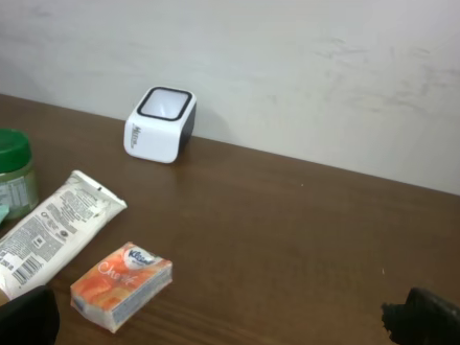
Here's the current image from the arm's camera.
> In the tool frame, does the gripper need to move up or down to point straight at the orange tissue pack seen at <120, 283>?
Down.
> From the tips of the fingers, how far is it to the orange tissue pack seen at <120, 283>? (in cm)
21.3 centimetres.
